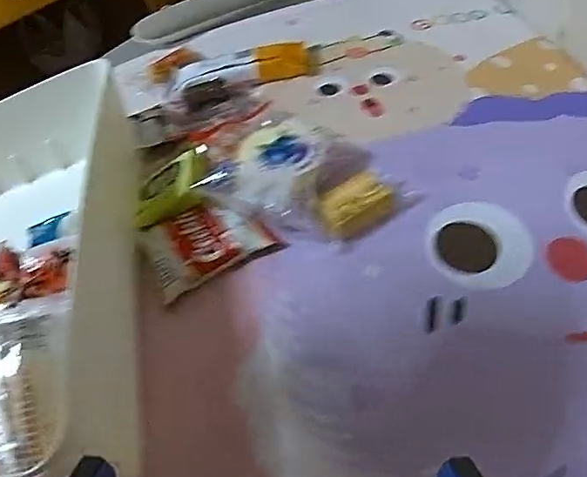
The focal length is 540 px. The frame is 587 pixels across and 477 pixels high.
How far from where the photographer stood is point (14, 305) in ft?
0.94

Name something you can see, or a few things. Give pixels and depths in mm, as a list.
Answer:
- bench (579, 420): 235 mm
- red cookie packet (209, 246): 332 mm
- small yellow packet (353, 203): 333 mm

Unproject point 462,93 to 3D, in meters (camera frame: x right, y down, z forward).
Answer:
(0.137, -0.121, 0.411)

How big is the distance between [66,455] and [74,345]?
49 mm

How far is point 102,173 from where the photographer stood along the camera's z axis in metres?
0.31

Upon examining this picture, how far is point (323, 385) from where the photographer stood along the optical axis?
0.28 meters

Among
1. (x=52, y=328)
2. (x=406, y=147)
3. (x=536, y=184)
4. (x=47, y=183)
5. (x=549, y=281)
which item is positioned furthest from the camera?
(x=47, y=183)

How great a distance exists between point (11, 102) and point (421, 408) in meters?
0.39

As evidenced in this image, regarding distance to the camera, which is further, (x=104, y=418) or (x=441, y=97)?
(x=441, y=97)

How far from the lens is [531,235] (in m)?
0.31

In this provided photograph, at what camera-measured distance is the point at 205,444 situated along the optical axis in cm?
26.8

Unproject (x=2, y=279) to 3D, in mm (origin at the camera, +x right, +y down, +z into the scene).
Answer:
(-184, 21, 302)

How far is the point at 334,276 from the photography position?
12.62 inches

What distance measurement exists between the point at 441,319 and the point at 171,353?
160mm

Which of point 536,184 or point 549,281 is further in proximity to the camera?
point 536,184

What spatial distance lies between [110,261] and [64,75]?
0.19 meters

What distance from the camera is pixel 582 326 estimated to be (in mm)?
267

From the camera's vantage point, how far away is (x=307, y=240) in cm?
34.2
